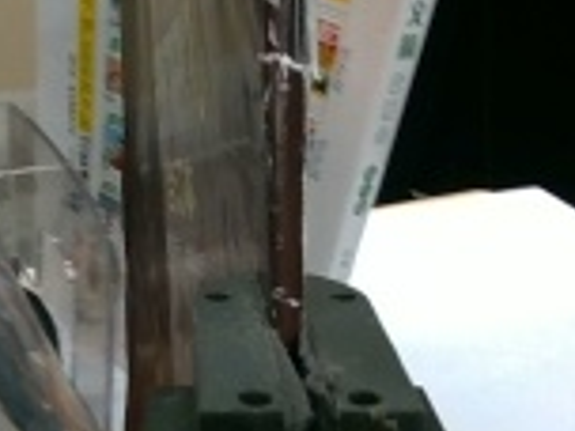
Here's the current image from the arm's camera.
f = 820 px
Q: Which is farther from the spot the photo was taken from, the point at (346, 429) or the point at (455, 379)?
A: The point at (455, 379) is deeper.
Q: Compared with the point at (262, 311), is the point at (489, 243) farther from the camera?
A: yes
Q: the depth at the point at (228, 364)?
A: Estimated at 3.4 inches.
Q: Next, the distance between the point at (383, 115) and the point at (349, 342).
A: Around 8.6 inches, point to point.
Q: The point at (455, 379) is how far from the point at (346, 429)?
A: About 16.7 inches.
Q: Please compare the point at (383, 115) and the point at (349, 342) and say which is nearer to the camera.
A: The point at (349, 342) is closer.
